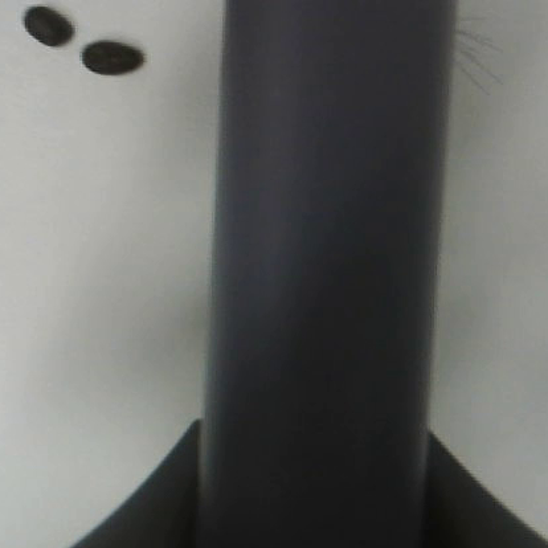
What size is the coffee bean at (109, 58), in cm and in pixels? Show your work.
Physical size: about 1.3 cm
Opposite edges: (82, 58), (143, 58)
Size in the image = 143 - 82 = 61 px
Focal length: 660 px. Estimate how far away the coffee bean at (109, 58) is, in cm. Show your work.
Distance = focal length * physical size / size in the image = 660 * 1.3 / 61 = 14.1 cm
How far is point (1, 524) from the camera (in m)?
0.183
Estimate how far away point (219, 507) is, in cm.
8.8
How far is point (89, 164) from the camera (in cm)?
15.7
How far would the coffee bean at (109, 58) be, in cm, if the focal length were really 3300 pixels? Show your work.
Distance = focal length * physical size / size in the image = 3300 * 1.3 / 61 = 70.3 cm
